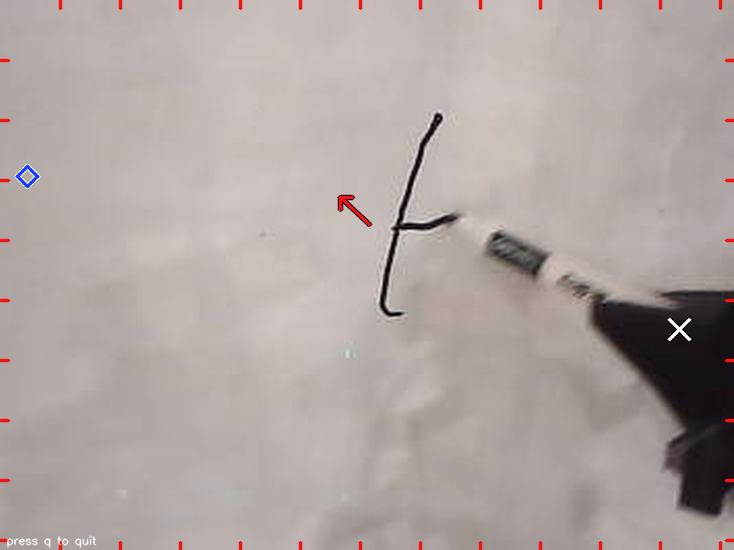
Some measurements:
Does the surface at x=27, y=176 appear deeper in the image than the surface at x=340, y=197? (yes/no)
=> no
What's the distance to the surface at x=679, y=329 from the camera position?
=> 31.2 centimeters
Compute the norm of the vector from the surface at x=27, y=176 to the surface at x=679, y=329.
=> 22.9 centimeters
